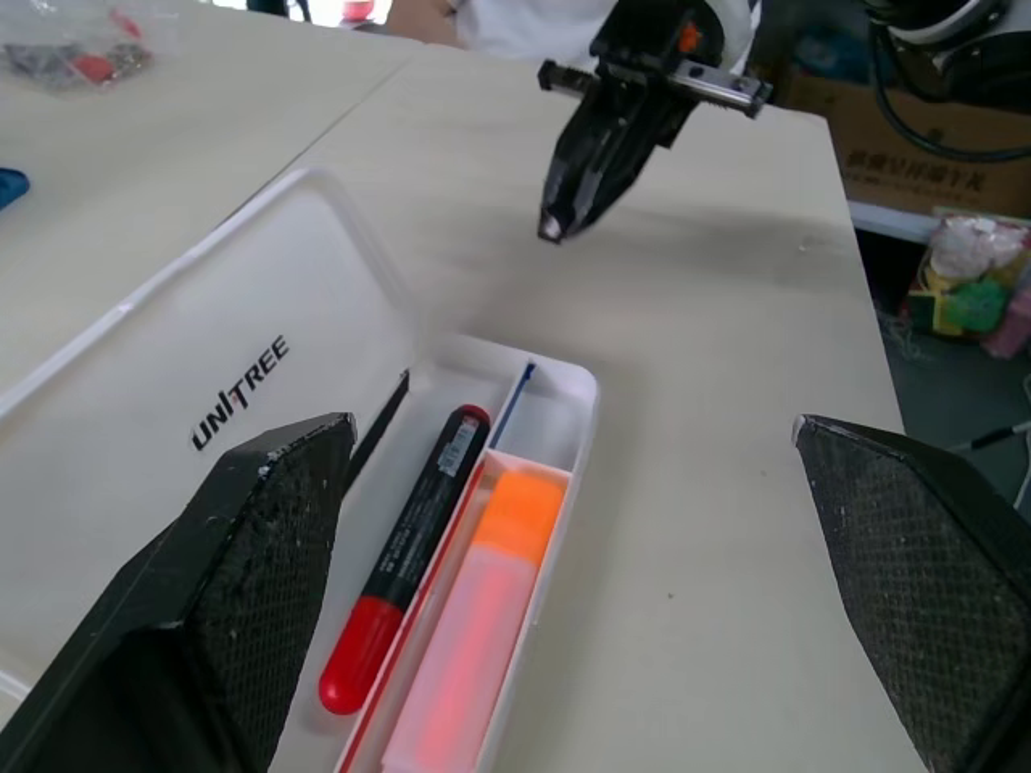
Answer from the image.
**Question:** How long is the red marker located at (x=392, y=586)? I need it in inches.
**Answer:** 4.9 inches

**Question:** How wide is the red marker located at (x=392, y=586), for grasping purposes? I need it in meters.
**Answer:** 0.016 meters

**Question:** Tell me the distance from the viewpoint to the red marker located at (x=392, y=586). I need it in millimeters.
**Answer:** 211 millimeters

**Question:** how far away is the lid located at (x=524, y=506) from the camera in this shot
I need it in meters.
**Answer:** 0.240 meters

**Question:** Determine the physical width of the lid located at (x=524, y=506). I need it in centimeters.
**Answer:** 2.6 centimeters

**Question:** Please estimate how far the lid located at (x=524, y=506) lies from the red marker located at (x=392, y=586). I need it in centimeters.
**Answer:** 5.7 centimeters

